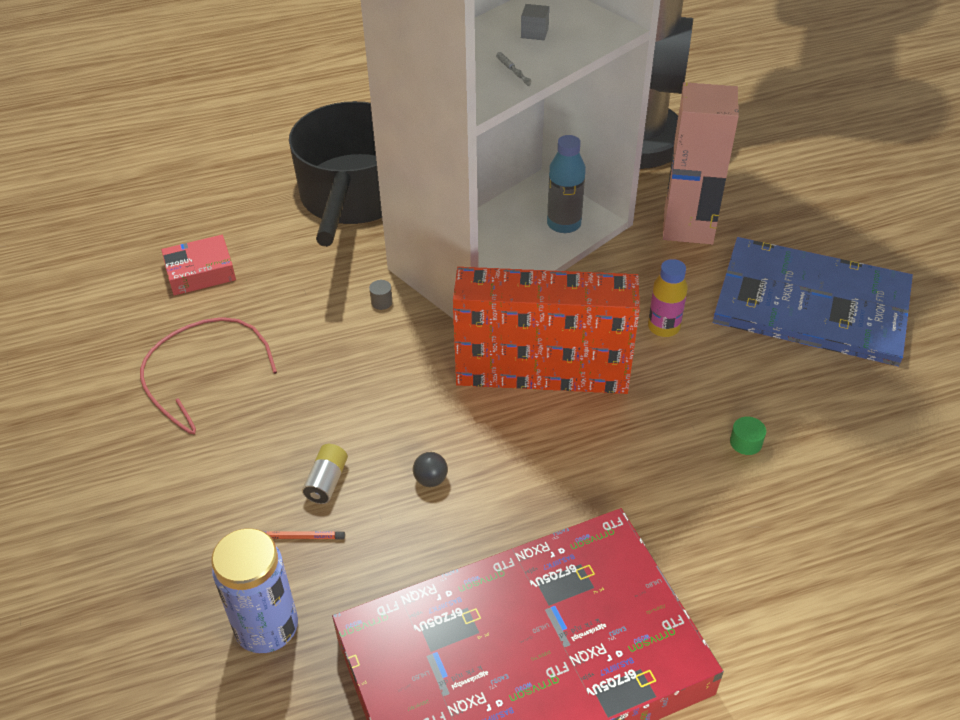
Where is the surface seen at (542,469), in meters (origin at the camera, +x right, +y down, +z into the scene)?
(0.072, 0.126, 1.211)

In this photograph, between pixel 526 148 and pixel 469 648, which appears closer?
pixel 469 648

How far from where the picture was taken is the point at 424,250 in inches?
52.84

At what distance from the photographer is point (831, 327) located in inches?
52.66

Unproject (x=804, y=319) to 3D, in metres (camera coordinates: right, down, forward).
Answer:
(0.415, -0.052, 1.348)

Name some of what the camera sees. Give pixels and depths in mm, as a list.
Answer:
- pencil (307, 535): 1144 mm
- cylinder (381, 294): 1373 mm

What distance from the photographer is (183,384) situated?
4.285 ft

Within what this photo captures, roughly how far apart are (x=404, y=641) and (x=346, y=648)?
0.182ft

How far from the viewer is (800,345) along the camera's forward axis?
1340 millimetres

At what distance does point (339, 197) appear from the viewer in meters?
1.385

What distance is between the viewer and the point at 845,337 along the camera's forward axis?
132.5 centimetres

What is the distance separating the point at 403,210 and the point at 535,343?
0.252 m

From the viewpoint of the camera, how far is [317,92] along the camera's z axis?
68.67 inches

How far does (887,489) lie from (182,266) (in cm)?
92.6

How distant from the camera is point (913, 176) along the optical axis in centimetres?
157.4

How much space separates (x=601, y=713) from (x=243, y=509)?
460mm

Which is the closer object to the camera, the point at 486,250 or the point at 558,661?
the point at 558,661
